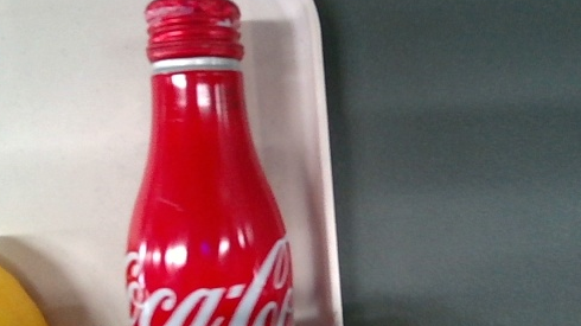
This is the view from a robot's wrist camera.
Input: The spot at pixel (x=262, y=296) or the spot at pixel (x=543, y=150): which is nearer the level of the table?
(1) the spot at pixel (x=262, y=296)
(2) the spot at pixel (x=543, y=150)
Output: 2
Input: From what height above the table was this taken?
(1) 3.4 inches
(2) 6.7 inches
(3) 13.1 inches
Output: 2
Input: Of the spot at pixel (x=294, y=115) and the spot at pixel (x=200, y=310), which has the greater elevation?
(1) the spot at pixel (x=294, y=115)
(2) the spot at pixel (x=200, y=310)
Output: 2
